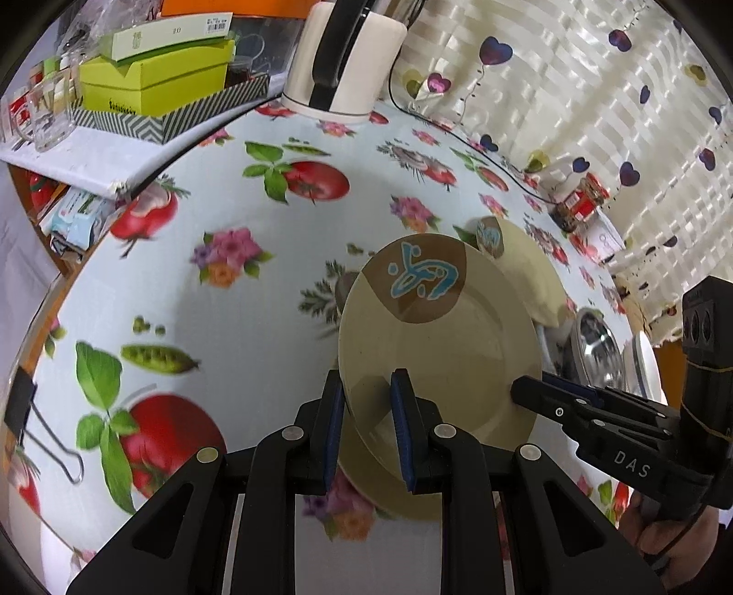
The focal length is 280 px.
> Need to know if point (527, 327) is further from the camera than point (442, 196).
No
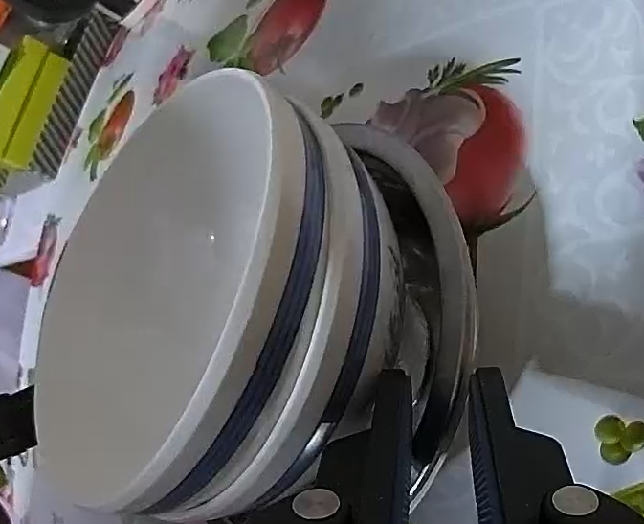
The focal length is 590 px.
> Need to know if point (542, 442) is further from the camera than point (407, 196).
No
